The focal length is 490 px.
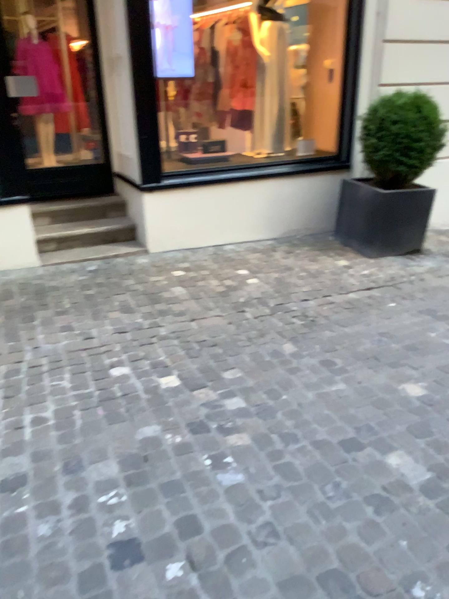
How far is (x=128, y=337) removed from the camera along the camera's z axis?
9.84 feet

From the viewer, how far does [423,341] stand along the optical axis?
9.34 ft

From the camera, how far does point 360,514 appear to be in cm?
160

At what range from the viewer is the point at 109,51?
173 inches

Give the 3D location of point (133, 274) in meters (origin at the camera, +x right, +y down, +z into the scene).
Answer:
(-0.72, -0.15, 3.97)

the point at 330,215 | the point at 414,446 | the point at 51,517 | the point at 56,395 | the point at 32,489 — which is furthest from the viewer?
the point at 330,215

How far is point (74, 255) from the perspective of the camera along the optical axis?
4.26 metres

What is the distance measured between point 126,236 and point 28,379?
228 centimetres

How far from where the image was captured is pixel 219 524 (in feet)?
5.13

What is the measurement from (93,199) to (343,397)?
337 cm

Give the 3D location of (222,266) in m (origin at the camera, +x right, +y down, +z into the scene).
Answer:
(-0.01, -0.22, 4.18)

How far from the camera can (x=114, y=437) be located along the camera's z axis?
79.4 inches

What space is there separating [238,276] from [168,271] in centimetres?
57

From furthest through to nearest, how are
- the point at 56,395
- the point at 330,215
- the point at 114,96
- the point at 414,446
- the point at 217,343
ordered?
1. the point at 330,215
2. the point at 114,96
3. the point at 217,343
4. the point at 56,395
5. the point at 414,446

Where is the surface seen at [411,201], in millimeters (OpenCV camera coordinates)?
(1666, -812, 4371)

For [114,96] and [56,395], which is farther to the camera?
[114,96]

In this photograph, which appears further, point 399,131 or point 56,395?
point 399,131

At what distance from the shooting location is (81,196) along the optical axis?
4.77 metres

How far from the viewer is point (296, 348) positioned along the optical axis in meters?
2.81

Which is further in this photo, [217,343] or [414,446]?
[217,343]

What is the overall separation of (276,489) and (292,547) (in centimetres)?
25

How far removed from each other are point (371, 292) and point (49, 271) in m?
2.51

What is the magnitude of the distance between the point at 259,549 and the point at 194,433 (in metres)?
0.63
